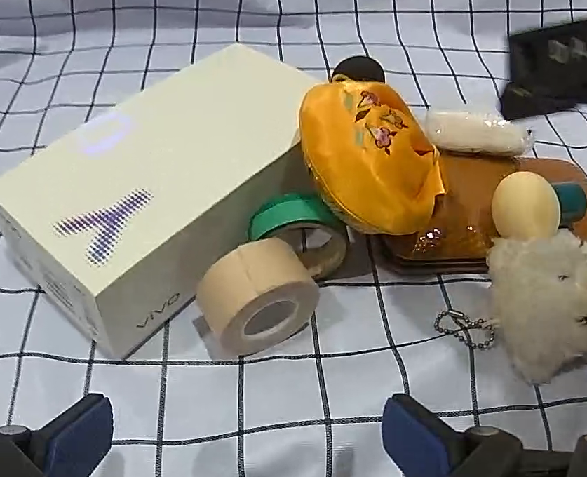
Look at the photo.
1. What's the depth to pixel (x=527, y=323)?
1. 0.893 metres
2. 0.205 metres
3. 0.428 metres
2.
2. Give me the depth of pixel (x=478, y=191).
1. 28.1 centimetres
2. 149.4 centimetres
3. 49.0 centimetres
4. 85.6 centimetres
1.
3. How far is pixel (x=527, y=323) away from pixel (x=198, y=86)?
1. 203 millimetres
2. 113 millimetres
1.
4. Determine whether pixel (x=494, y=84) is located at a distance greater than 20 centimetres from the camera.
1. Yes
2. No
1.
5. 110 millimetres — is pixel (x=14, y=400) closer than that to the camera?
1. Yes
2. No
2.
